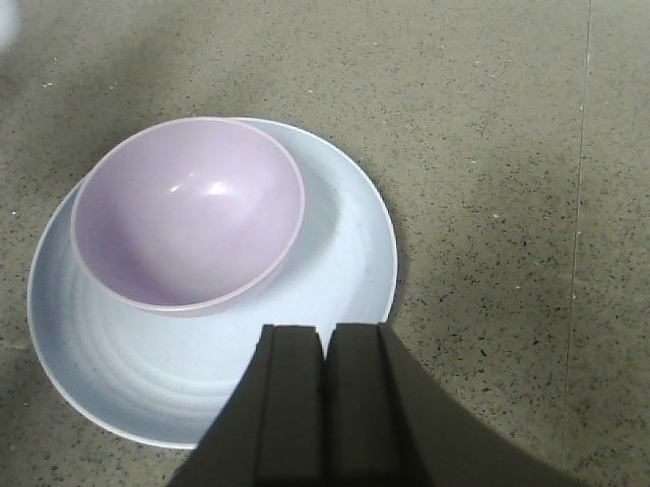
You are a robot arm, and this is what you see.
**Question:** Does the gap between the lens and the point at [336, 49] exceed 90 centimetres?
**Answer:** no

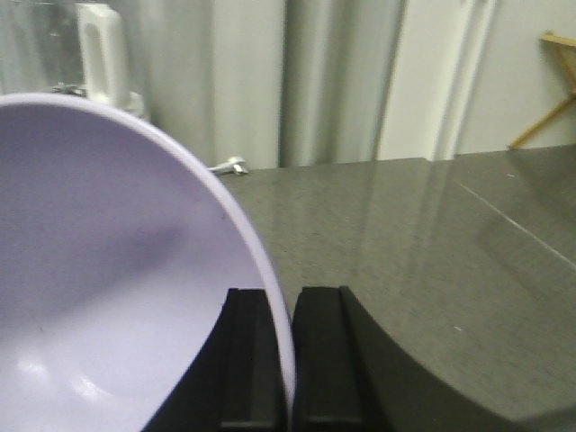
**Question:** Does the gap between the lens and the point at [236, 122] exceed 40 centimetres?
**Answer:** yes

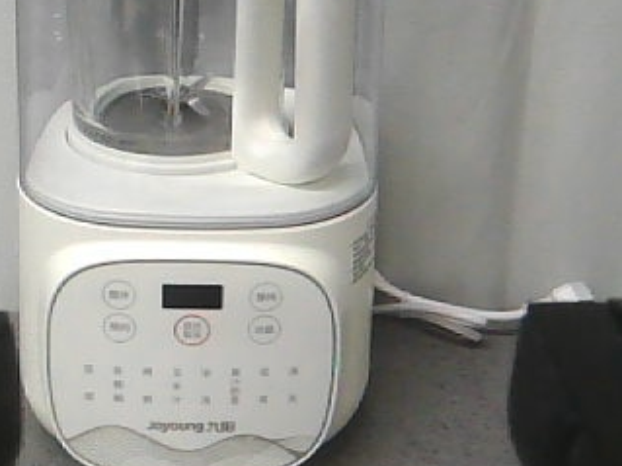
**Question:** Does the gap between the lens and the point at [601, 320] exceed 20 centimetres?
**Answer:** no

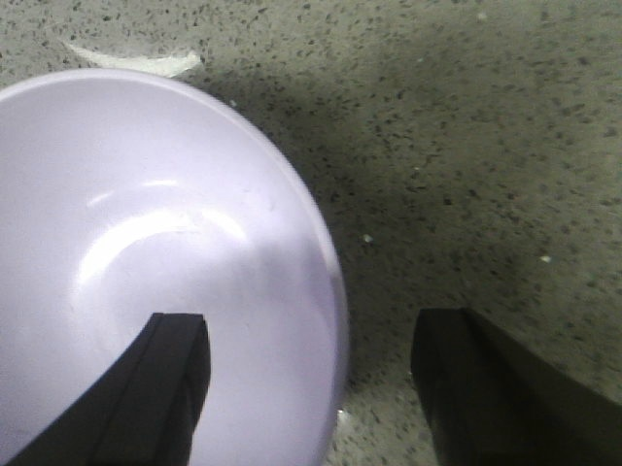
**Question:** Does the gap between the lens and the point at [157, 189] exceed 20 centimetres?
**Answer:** no

